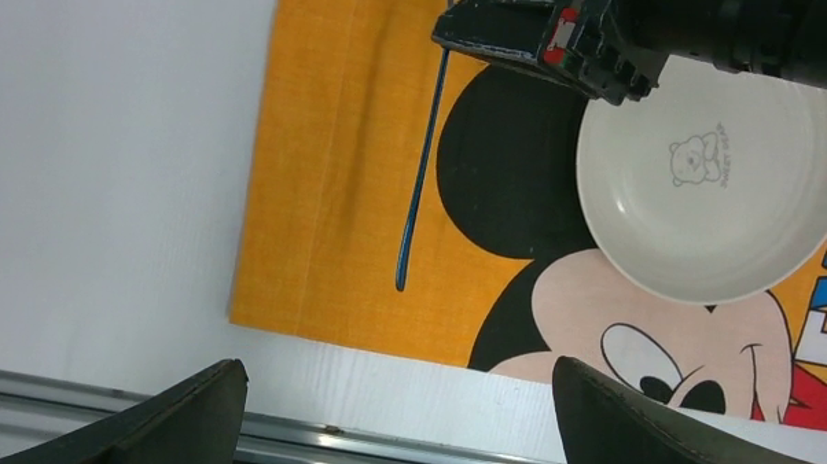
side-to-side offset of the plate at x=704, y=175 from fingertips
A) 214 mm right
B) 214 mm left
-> A
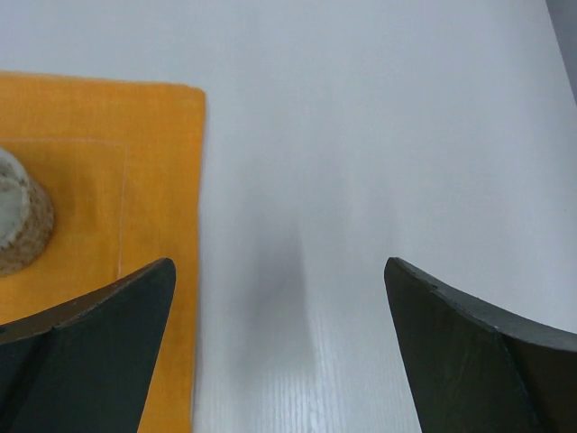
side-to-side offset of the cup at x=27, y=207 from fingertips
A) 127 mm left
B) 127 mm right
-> A
